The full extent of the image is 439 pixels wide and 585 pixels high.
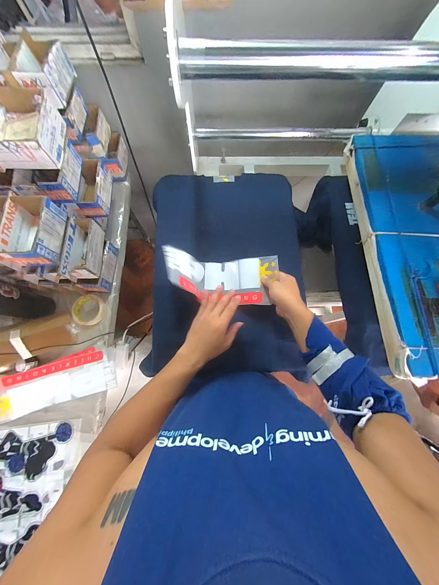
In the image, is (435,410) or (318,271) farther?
(435,410)

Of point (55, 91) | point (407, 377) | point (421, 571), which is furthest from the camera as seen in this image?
point (55, 91)

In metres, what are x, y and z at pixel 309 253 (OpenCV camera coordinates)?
(0.299, -0.130, 0.687)

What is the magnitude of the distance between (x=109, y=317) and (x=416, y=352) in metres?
0.793

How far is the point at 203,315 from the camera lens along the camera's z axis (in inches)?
17.03

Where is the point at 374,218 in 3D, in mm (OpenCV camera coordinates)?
(366, -176, 490)

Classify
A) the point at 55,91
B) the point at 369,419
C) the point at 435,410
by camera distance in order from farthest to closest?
the point at 435,410 → the point at 55,91 → the point at 369,419

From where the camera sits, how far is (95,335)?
66.3 centimetres

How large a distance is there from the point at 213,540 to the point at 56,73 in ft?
3.054

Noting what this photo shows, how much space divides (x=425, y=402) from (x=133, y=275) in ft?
7.402

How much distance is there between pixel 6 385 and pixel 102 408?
0.880 ft

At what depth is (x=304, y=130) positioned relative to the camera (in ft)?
2.132

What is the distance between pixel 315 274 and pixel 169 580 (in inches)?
27.19

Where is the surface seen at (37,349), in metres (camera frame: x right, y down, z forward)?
(-0.524, 0.165, 0.598)

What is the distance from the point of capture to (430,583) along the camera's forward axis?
0.132 m

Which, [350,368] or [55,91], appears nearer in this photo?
[350,368]

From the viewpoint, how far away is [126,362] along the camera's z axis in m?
0.768

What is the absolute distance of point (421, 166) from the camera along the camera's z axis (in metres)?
0.537

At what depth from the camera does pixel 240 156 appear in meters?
0.817

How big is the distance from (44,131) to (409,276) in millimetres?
885

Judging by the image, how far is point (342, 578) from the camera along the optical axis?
0.426 ft

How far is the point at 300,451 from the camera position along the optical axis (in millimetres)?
212

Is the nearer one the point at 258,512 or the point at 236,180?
the point at 258,512
